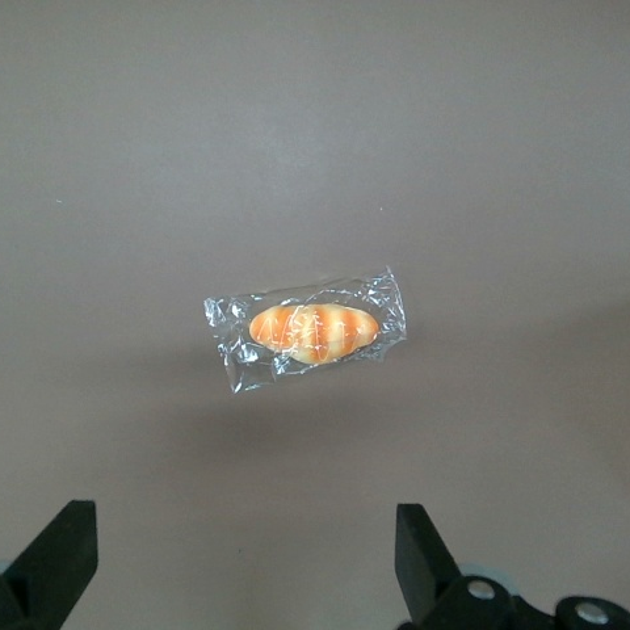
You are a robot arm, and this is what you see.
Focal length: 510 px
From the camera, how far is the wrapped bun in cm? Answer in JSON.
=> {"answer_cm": 50.7}
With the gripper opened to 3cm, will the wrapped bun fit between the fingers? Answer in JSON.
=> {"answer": false}
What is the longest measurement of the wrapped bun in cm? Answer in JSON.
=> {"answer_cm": 13.1}
